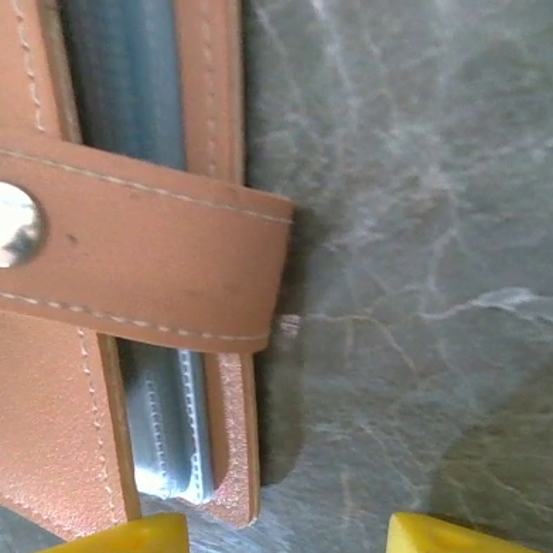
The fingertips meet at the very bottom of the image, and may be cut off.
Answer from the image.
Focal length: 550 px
Relative to the gripper, how far over to the left or right is the metal stud?
A. right: 3.4 centimeters B. left: 3.4 centimeters
Answer: B
How far is the leather strap @ (157, 255) from the end of the gripper fingers?
A. 5.3 centimeters B. 2.6 centimeters C. 1.3 centimeters
Answer: A
Gripper frame: the metal stud's up/down offset from the tool axis?
A. up: 5.5 centimeters B. down: 5.5 centimeters
Answer: A
